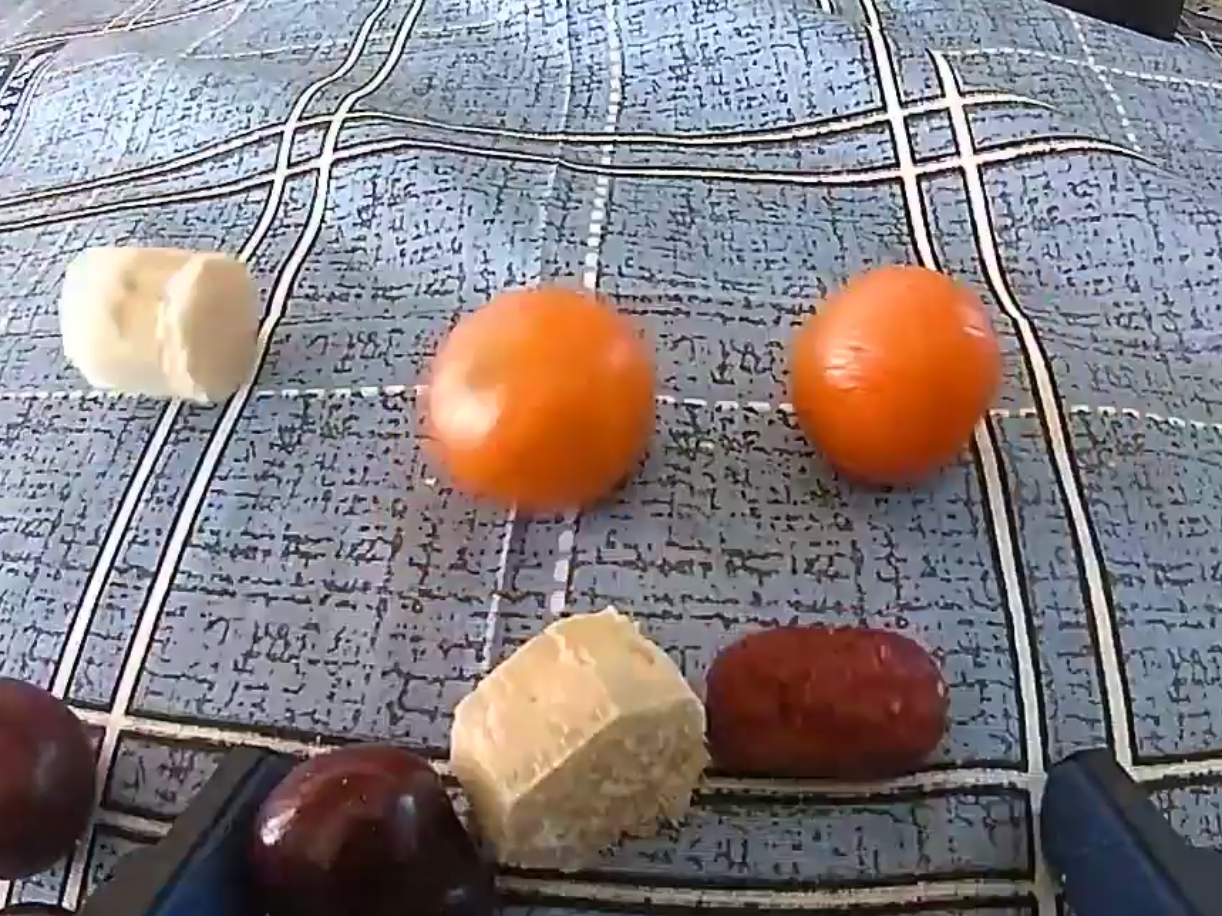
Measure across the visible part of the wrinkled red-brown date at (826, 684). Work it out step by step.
Real size ~ 2.0 cm
Edges: (826, 625), (826, 781)
Size in the image = 781 - 625 = 156 px
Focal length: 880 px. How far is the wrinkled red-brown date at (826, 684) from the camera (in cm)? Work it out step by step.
Distance from the camera = focal length * real size / size in the image = 880 * 2.0 / 156 = 11.3 cm
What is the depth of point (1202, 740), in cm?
11.4
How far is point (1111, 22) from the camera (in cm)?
26.5
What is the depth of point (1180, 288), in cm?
16.1
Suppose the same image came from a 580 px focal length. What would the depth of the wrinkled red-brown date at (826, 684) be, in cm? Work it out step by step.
Distance from the camera = focal length * real size / size in the image = 580 * 2.0 / 156 = 7.4 cm
